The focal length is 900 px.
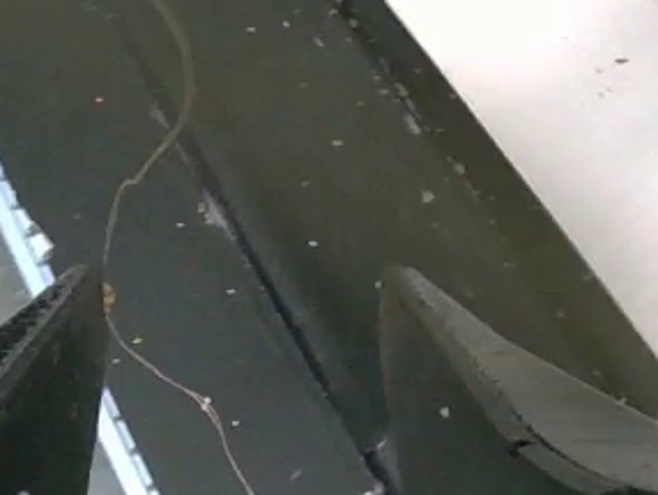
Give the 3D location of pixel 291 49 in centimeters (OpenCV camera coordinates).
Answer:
(-1.2, -6.0, 26.8)

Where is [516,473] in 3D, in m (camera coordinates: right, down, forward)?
(0.015, 0.018, 0.074)

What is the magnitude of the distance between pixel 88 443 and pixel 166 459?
141 millimetres

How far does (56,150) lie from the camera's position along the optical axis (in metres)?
0.288

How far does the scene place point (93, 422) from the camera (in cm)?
13.0

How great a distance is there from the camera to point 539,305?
0.240m

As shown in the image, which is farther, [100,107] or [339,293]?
[100,107]

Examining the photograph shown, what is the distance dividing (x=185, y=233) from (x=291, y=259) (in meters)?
0.035

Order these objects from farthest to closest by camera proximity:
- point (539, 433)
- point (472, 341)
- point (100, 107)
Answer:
point (100, 107)
point (472, 341)
point (539, 433)

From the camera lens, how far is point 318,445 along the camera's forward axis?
250 mm

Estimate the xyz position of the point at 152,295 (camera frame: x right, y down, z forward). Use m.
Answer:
(-0.053, 0.014, 0.270)

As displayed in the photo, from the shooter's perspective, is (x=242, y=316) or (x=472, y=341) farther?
(x=242, y=316)

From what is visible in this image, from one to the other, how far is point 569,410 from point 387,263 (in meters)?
0.161

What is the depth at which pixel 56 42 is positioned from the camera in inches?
11.53

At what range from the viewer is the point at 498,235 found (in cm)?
24.5

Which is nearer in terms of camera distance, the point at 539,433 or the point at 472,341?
the point at 539,433

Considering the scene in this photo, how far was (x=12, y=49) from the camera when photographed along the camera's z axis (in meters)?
0.299

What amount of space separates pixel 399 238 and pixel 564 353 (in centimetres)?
5.2

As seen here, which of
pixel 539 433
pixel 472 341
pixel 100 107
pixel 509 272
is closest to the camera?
pixel 539 433

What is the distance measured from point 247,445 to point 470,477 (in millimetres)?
177

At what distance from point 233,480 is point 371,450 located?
4.1 cm

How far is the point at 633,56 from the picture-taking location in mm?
241

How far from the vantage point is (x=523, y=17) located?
0.823 ft
